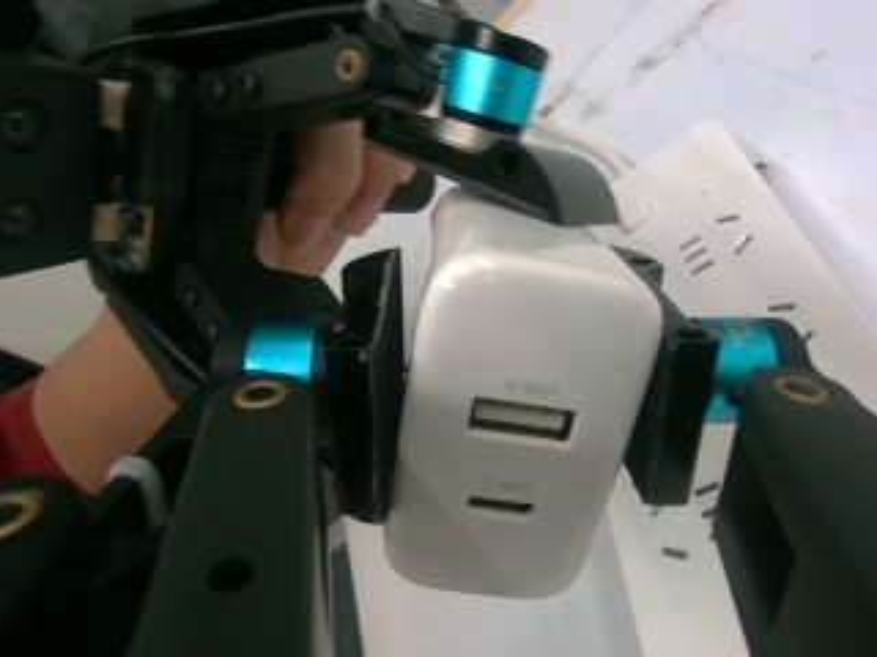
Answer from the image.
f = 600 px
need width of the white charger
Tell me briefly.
About 3.3cm.
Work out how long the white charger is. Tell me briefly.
close to 6.0cm
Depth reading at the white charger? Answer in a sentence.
The camera is 8.2cm from the white charger.
